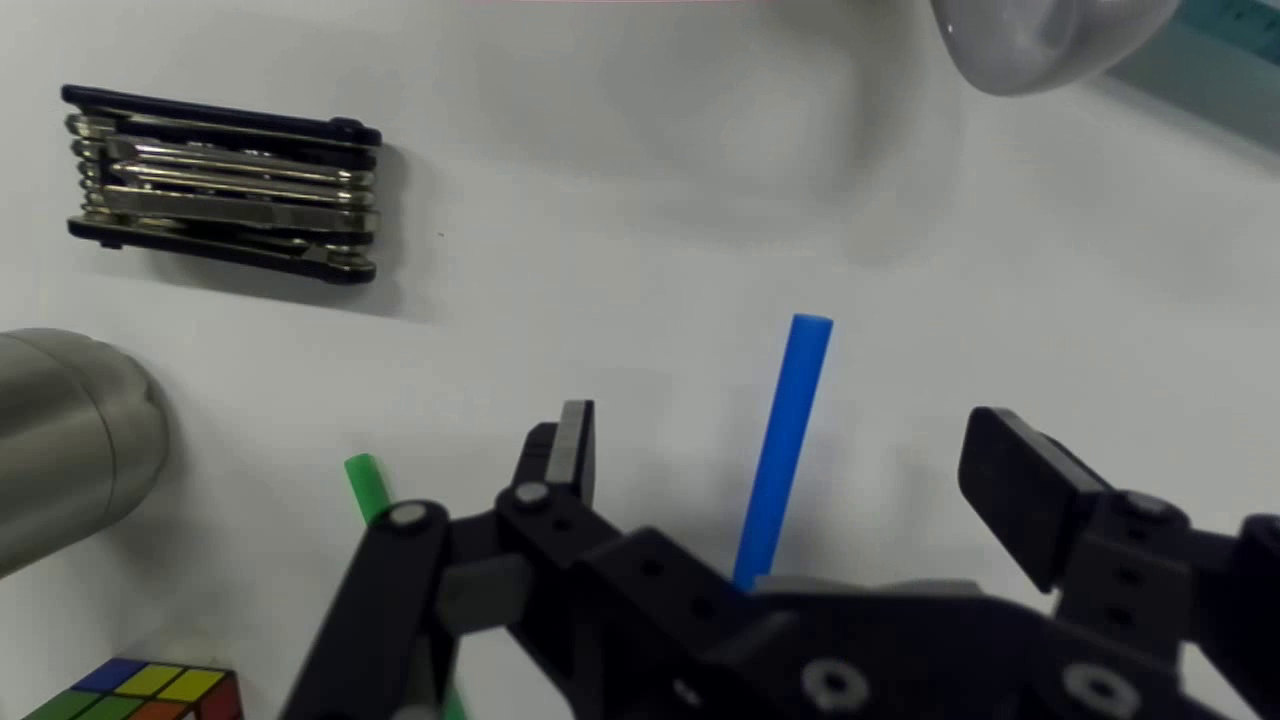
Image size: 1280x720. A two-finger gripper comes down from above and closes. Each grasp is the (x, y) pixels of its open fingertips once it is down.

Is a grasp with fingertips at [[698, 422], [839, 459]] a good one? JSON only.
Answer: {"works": true}

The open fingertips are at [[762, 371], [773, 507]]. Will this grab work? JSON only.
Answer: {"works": false, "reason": "too_narrow"}

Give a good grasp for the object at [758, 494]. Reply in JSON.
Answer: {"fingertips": [[715, 397], [836, 424]]}

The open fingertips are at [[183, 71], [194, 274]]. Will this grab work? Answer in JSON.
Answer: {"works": true}

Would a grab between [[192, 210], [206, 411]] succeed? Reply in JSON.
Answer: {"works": false, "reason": "finger_hits_object"}

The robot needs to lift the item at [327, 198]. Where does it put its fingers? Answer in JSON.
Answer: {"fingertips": [[238, 69], [243, 294]]}

